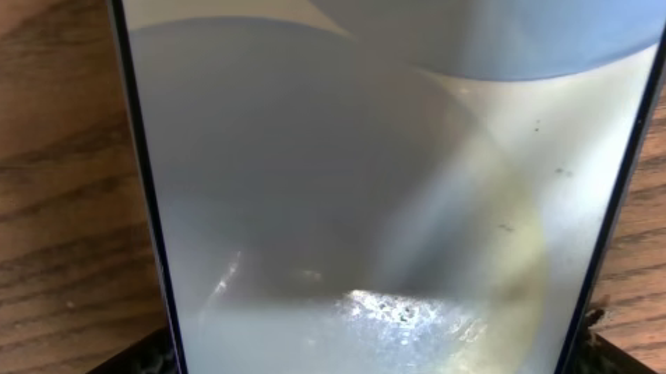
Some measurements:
Q1. Pixel (205, 145) is it farther from camera than pixel (126, 292)? Write 1 for yes and 0 for no.
A1. 0

Q2. Depth estimate for pixel (157, 152), please. Measure in m. Digits only.
A2. 0.068

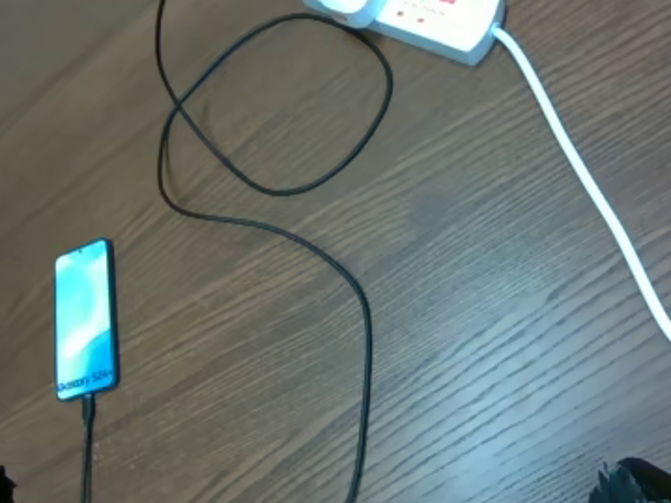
Q3. Pixel (585, 77) is it farther from camera than pixel (230, 159)? Write 1 for yes and 0 for no.
A3. 0

Q4. Depth estimate for pixel (285, 393), please. Measure in m. Digits only.
A4. 0.505

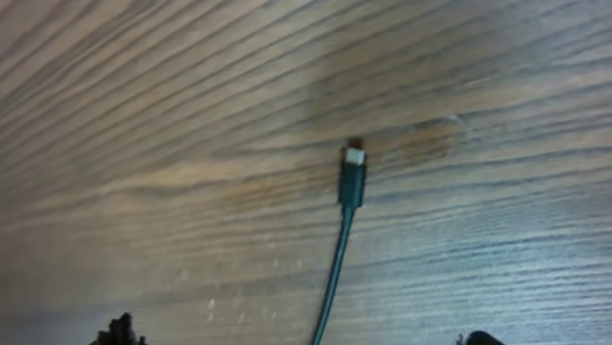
Q5. Pixel (41, 340) is it farther from camera than pixel (103, 248)? Write 1 for yes and 0 for no.
A5. 1

Q6. Depth estimate for pixel (479, 114), please. Measure in m. Digits only.
A6. 0.185

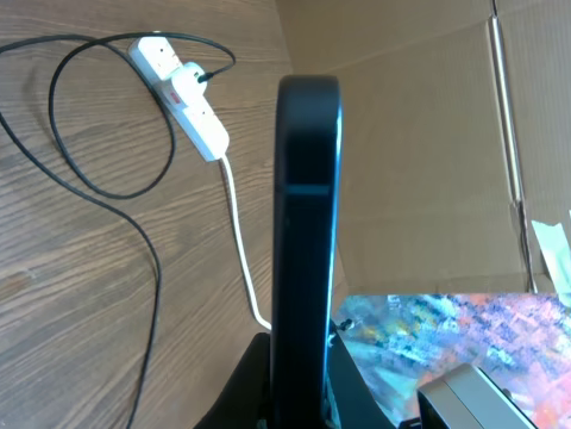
Q7. Pixel (190, 314) is it farther from camera than pixel (362, 221)? Write 1 for yes and 0 for no.
A7. 0

Q8. Depth estimate for pixel (4, 176), please. Measure in m. Digits only.
A8. 0.376

